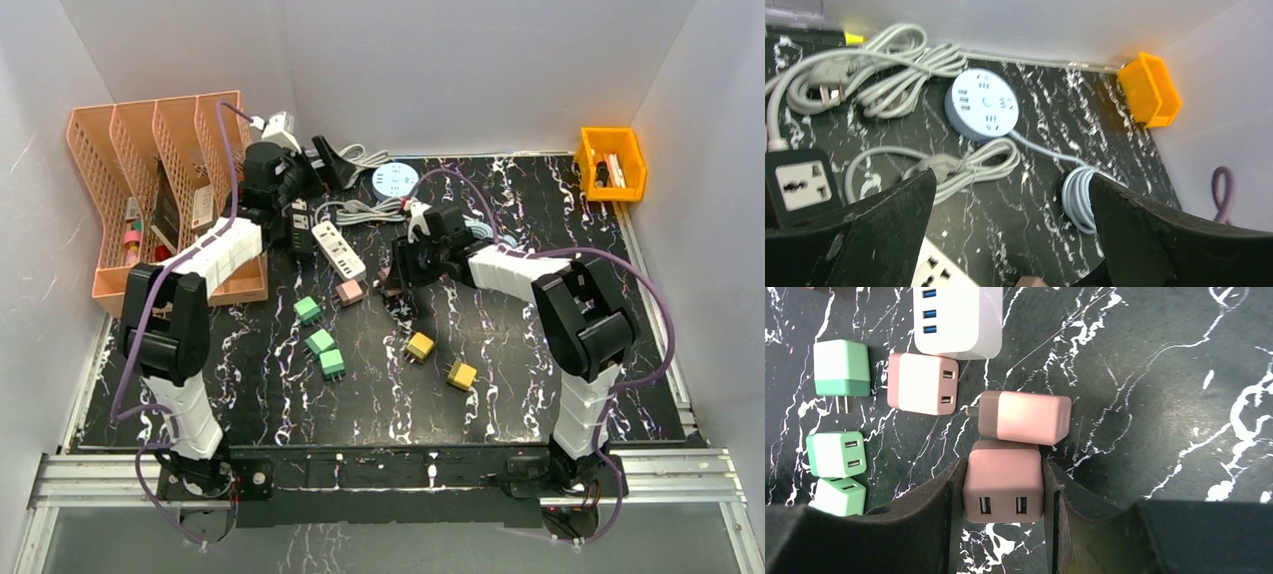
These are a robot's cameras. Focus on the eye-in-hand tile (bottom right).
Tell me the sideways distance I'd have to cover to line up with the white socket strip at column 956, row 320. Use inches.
left: 1.1
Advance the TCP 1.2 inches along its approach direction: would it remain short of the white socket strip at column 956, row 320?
yes
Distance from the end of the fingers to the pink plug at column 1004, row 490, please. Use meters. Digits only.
0.029
